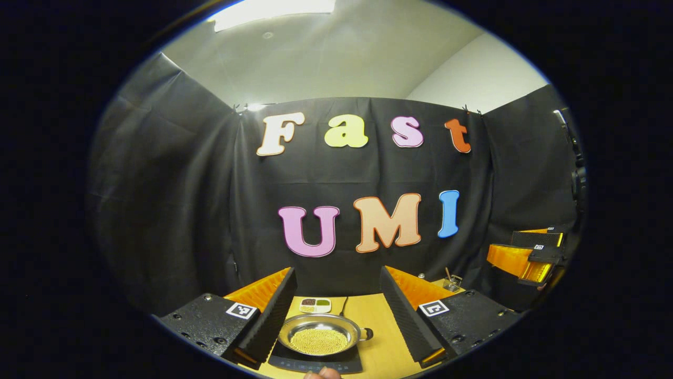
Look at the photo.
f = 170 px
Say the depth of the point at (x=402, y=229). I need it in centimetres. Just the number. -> 74.5
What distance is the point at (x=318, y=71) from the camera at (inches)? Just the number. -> 58.1
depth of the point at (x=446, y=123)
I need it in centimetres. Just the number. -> 77.4
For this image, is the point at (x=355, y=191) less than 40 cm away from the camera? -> No
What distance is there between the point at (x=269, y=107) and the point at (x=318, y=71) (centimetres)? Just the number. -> 117.4
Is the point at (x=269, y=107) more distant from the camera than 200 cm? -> No
